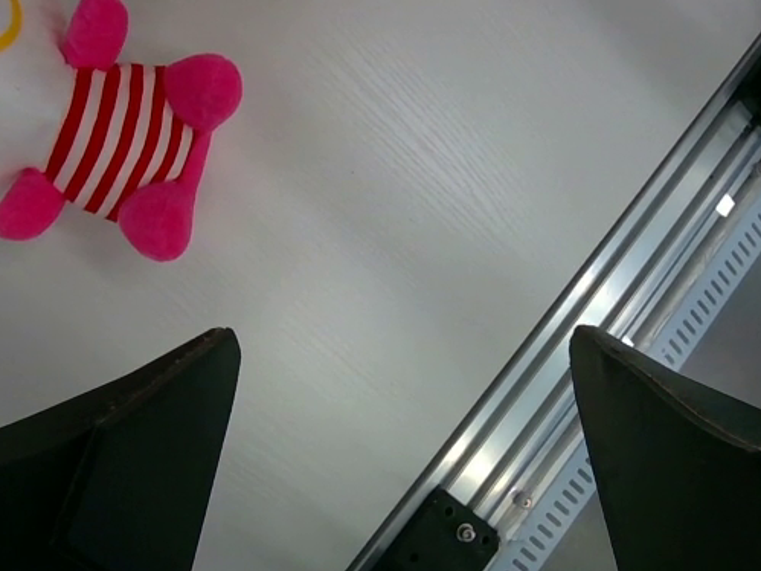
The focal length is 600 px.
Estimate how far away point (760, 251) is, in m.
0.527
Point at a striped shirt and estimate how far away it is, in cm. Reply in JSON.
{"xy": [124, 142], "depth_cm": 29.1}
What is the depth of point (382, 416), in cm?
41.4
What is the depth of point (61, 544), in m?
0.074
